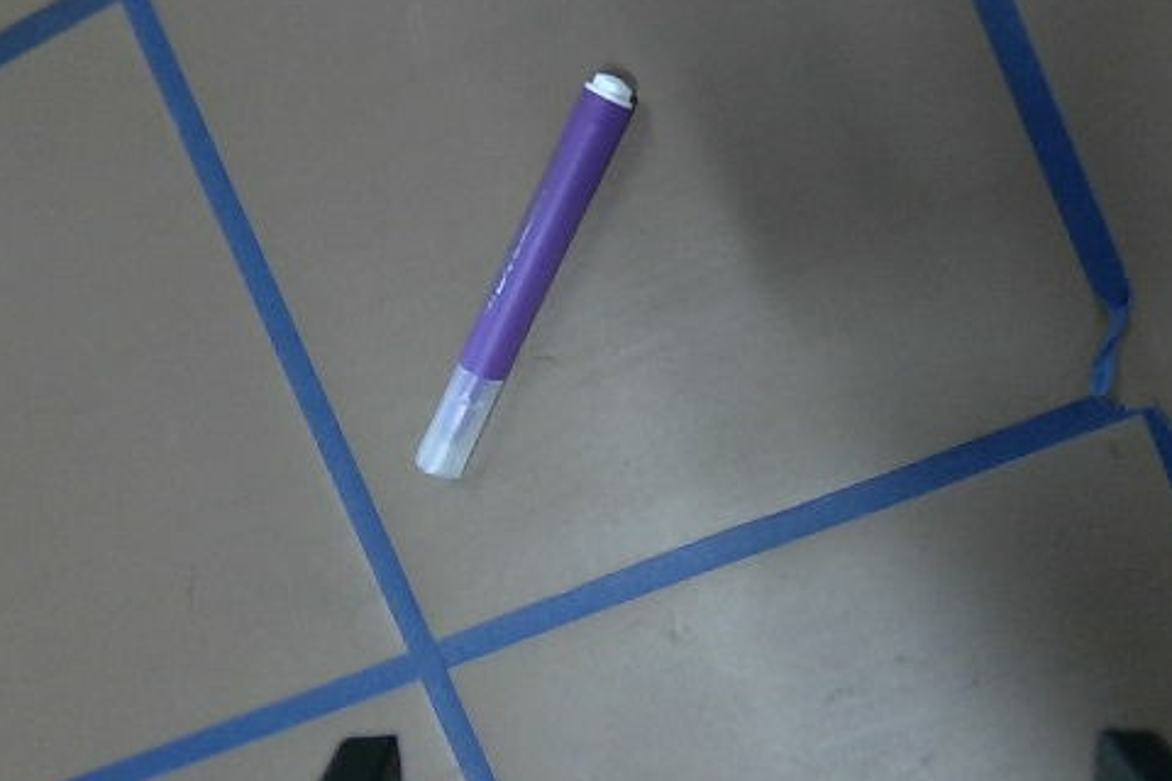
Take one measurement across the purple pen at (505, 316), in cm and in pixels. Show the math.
Physical size: about 13.6 cm
Edge pixels: (432, 475), (617, 79)
Apparent size = sqrt((617 - 432)^2 + (475 - 79)^2) = 437 px
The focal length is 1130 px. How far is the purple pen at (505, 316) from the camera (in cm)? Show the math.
Distance = focal length * physical size / apparent size = 1130 * 13.6 / 437 = 35.2 cm
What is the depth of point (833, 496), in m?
0.34
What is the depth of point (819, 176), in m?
0.33
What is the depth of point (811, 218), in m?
0.33
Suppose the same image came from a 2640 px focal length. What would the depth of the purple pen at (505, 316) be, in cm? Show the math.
Distance = focal length * physical size / apparent size = 2640 * 13.6 / 437 = 82.2 cm
